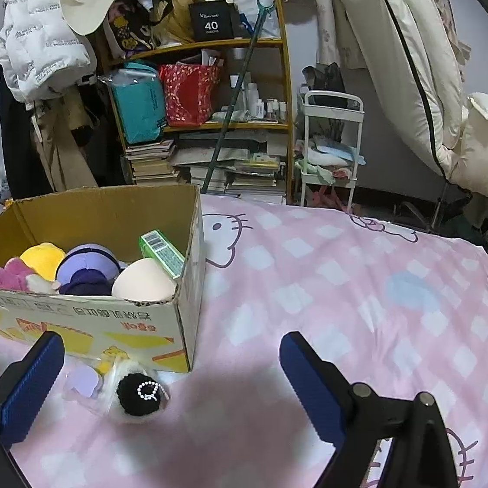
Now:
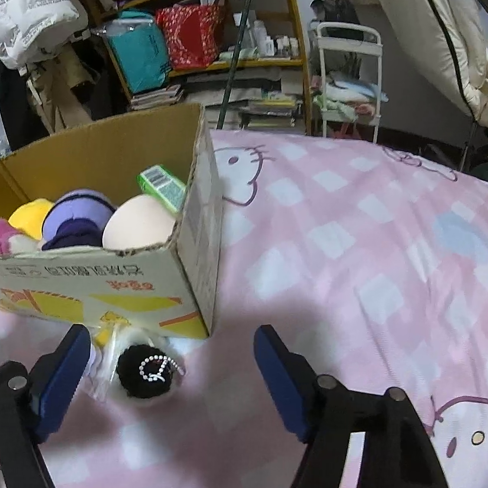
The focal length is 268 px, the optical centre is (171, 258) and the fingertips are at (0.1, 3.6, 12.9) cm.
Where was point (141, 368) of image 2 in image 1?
[139, 390]
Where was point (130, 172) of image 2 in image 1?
[133, 234]
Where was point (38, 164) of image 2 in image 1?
[51, 213]
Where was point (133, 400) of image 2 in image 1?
[128, 417]
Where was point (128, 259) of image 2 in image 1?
[142, 308]
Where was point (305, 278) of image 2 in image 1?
[268, 328]
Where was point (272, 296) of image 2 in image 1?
[241, 342]
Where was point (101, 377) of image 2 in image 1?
[102, 397]
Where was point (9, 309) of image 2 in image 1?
[14, 336]
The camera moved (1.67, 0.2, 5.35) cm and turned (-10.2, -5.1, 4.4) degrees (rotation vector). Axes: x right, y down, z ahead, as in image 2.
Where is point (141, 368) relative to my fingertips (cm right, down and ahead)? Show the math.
Same point in image 1: (139, 390)
Lens distortion: too large to triangulate
Estimated depth ≈ 14.8 cm
Right of the camera ≈ -1.8 cm
Down from the camera ≈ 6.5 cm
From the fingertips = (right, down, depth) − fingertips = (-1.8, 6.5, 14.8) − (0.1, 3.6, 12.9) = (-1.9, 2.9, 1.9) cm
Between the fingers? no
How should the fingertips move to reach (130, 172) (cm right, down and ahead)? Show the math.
Same point in image 1: (133, 234)
Lens distortion: too large to triangulate
Estimated depth ≈ 24.8 cm
Right of the camera ≈ -4.0 cm
Down from the camera ≈ -8.3 cm
From the fingertips = (right, down, depth) − fingertips = (-4.0, -8.3, 24.8) − (0.1, 3.6, 12.9) = (-4.1, -11.9, 11.9) cm
Between the fingers? no
